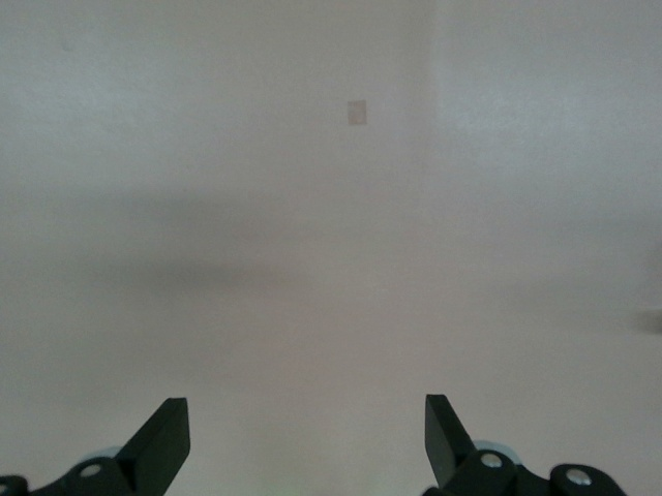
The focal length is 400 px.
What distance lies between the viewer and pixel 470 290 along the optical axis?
0.570 meters

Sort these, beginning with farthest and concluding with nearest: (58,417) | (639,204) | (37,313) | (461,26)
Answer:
(58,417), (37,313), (639,204), (461,26)

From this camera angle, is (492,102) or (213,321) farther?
(213,321)

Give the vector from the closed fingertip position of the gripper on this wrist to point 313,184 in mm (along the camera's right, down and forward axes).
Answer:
(-17, -153, 371)

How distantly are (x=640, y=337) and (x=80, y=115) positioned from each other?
2.760 feet

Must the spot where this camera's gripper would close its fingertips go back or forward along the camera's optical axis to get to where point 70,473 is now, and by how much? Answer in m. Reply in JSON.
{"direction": "back", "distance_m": 0.062}

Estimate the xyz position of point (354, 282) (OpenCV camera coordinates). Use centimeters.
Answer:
(2.8, 4.3, 56.8)

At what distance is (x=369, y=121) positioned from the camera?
51.4cm

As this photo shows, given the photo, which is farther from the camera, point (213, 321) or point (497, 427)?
point (497, 427)

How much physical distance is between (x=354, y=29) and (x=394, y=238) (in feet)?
0.880

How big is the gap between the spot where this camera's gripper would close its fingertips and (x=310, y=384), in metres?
0.466

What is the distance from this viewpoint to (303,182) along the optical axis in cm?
53.4

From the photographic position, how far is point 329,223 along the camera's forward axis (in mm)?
548

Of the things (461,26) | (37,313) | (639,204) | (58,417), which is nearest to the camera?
(461,26)

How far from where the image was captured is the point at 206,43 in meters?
0.494

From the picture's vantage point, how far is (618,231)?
0.547m

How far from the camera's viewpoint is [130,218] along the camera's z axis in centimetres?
54.9

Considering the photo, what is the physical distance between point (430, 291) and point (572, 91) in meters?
0.315

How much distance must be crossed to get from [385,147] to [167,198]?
0.301 meters

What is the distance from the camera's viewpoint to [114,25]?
490 millimetres

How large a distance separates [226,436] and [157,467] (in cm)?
57.0

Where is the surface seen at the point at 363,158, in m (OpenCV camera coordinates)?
(0.038, -0.123, 0.526)

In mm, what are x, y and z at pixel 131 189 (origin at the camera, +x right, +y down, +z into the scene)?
(-274, -85, 539)

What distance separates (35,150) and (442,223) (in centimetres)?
55.3

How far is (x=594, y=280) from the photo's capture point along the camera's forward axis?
22.22 inches

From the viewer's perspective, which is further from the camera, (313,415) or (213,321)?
(313,415)

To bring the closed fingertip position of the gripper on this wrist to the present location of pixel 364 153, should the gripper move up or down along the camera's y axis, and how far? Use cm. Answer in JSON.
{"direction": "up", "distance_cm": 19.2}
